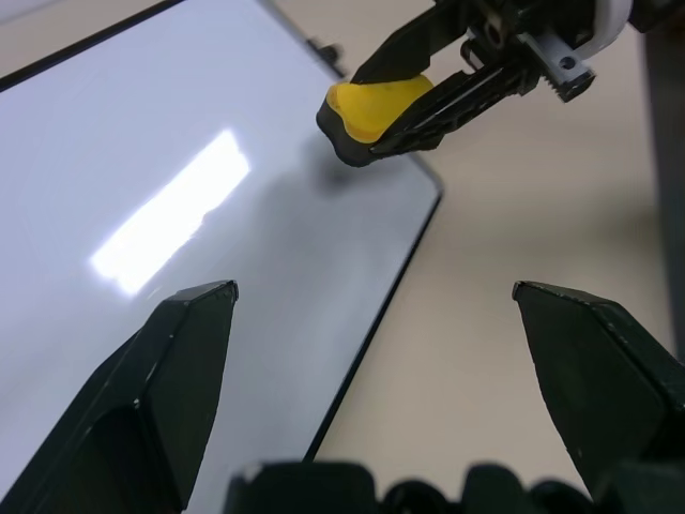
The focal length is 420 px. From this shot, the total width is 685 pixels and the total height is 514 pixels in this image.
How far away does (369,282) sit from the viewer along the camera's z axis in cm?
23.2

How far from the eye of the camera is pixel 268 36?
0.257 metres

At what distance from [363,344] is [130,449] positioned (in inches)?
6.45

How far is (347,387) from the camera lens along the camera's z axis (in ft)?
0.672

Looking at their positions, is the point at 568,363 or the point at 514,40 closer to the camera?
the point at 568,363

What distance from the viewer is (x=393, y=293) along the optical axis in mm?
238

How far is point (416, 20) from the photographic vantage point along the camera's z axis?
0.646ft

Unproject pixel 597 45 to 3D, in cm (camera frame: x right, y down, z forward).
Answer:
(10.9, -9.1, 17.8)

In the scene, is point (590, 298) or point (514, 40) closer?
point (590, 298)

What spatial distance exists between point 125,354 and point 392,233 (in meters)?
0.198

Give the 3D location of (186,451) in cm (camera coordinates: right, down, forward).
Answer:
(-2.6, 3.2, 7.1)

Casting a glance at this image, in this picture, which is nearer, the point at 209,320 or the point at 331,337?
the point at 209,320

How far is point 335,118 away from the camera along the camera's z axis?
7.49 inches

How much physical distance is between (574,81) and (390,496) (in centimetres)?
17.1

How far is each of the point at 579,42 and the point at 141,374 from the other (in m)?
0.205

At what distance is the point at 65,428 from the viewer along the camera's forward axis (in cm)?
5.6

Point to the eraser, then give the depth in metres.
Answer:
(377, 109), 0.190 metres

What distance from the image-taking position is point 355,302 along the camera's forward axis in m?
0.223
